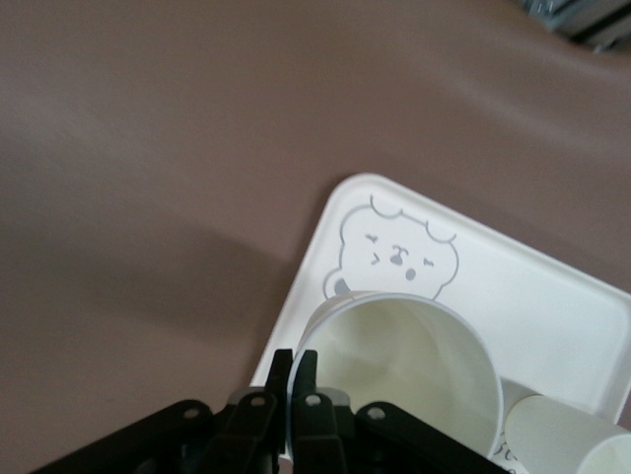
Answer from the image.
Q1. What's the z-distance of pixel x=525, y=198 from the camera? Tell me briefly.
A1. Roughly 31.5 centimetres.

Q2. At which pixel can you see the held cup, and how far away, in centimetres?
A2. x=399, y=370, 18.9 centimetres

